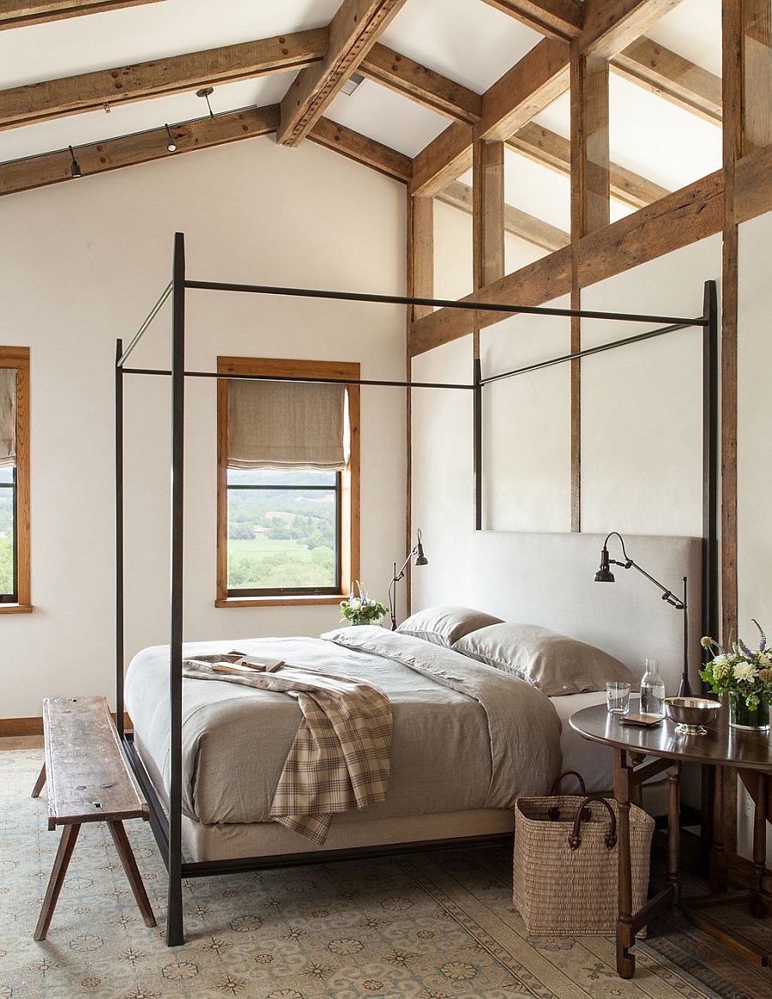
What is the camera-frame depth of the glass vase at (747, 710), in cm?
302.3
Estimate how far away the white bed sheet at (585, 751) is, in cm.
364.1
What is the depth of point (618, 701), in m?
3.254
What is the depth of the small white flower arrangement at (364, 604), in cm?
590.6
